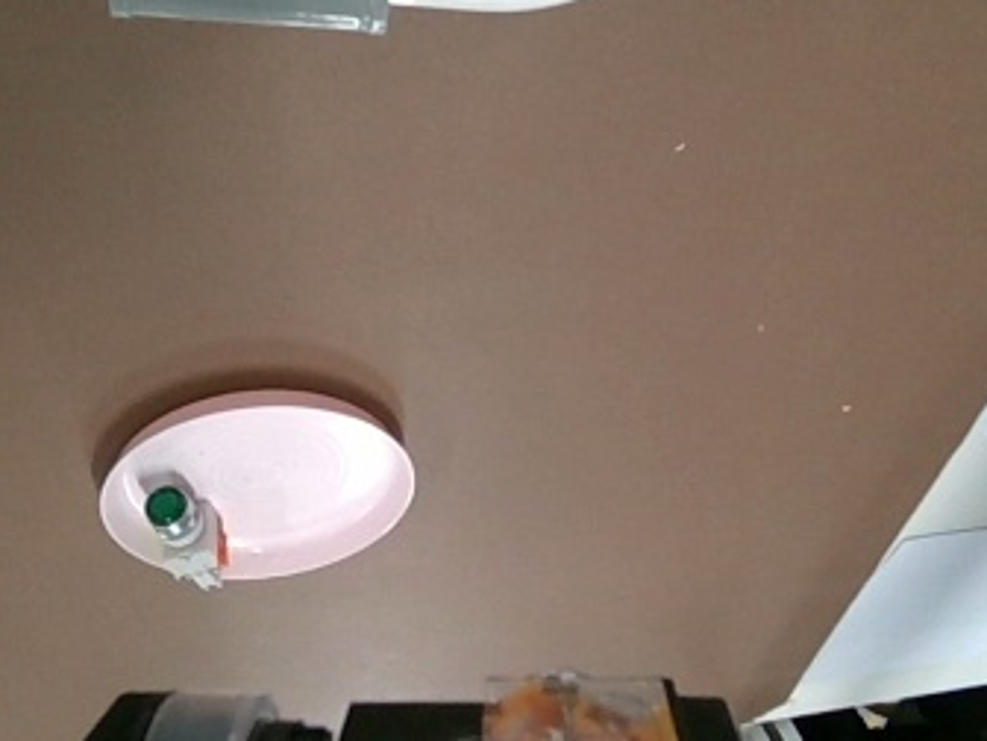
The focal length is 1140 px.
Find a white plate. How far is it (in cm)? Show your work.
Location: (309, 480)
Edge pixels: (104, 485), (412, 485)
Span in the image = 412 - 104 = 308 px
Real span ≈ 17.8 cm
Distance from the camera = focal length × real span / span in the image = 1140 × 17.8 / 308 = 65.9 cm
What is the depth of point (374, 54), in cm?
46.8
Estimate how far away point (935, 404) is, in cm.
77.6
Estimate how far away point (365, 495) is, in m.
0.70
